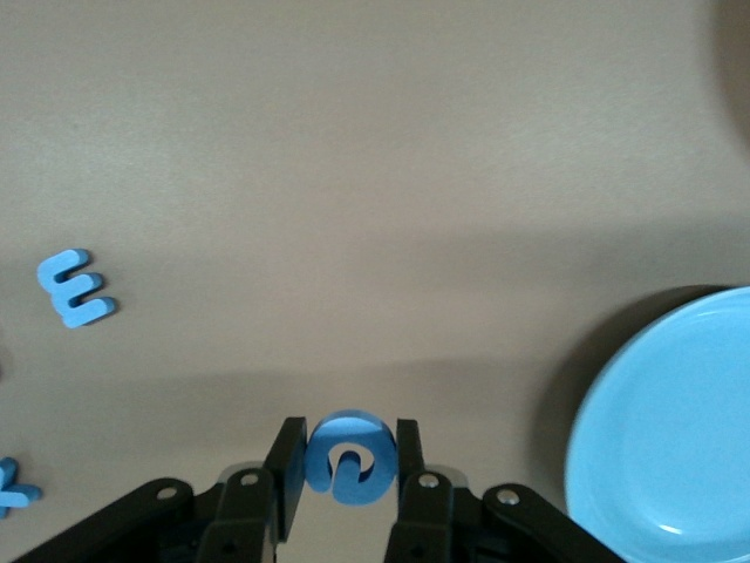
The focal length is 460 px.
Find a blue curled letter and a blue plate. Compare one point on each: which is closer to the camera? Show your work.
Blue curled letter: pixel (358, 487), depth: about 15.3 cm
Blue plate: pixel (658, 466), depth: about 26.2 cm
Compare the depths: 15.3 < 26.2
Closer: blue curled letter
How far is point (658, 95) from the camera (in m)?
0.232
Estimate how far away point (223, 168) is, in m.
0.229
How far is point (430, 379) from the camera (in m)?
0.252
